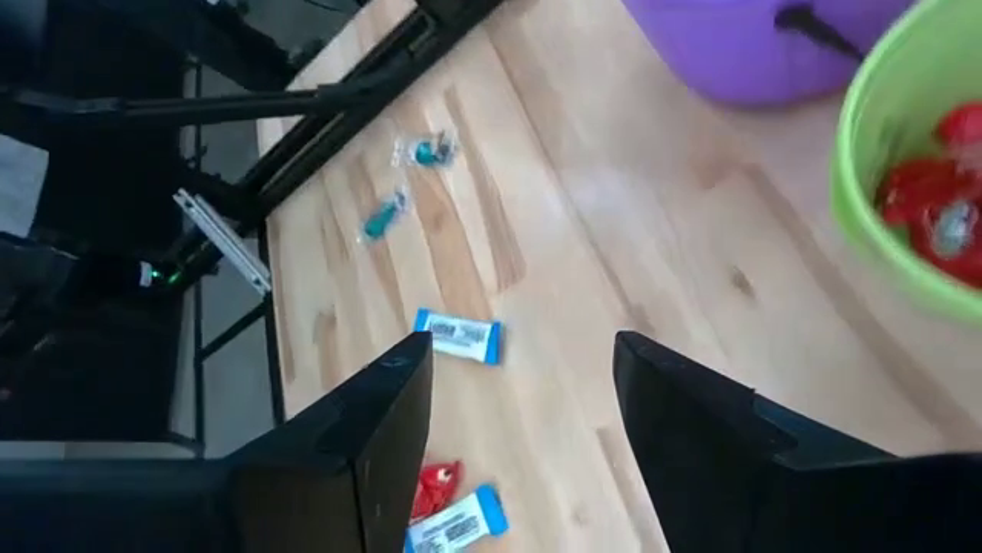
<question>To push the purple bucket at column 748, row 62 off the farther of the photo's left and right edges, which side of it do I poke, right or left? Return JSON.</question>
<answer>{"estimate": "right"}</answer>
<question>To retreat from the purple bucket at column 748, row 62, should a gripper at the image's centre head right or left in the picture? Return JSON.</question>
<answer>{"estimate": "left"}</answer>
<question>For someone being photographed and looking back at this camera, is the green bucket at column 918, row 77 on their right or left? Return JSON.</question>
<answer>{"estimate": "left"}</answer>
